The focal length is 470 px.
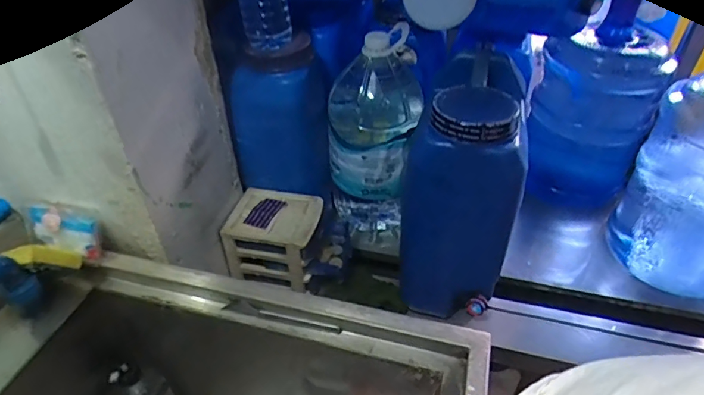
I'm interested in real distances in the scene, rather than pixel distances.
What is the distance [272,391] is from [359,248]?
406 mm

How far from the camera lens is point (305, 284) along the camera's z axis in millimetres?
902

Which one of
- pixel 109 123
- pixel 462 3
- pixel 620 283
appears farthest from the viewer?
pixel 620 283

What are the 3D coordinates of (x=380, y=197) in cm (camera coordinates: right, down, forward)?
(5.8, 0.1, 96.4)

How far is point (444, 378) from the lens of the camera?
0.567m

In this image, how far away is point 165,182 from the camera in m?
0.679

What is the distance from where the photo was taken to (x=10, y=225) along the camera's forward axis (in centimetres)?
69.4

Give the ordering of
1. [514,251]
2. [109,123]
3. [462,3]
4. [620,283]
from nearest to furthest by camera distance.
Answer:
1. [109,123]
2. [462,3]
3. [620,283]
4. [514,251]

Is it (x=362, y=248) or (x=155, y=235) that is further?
(x=362, y=248)

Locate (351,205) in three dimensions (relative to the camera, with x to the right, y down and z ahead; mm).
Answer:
(-1, 17, 1015)

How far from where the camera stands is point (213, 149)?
2.631ft

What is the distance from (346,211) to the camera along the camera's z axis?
1030 millimetres

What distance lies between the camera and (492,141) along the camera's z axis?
62.5 cm

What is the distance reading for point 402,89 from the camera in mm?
834

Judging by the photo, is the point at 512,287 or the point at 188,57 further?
the point at 512,287

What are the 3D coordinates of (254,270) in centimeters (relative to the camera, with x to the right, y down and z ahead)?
(-18.9, 14.2, 91.3)

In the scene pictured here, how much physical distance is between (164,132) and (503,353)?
2.256 ft

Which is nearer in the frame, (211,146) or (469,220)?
(469,220)

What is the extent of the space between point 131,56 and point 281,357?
73.8 centimetres

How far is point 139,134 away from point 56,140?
0.336 ft

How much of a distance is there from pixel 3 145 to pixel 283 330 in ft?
1.469

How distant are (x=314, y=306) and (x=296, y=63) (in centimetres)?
41.5

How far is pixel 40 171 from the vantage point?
2.114ft
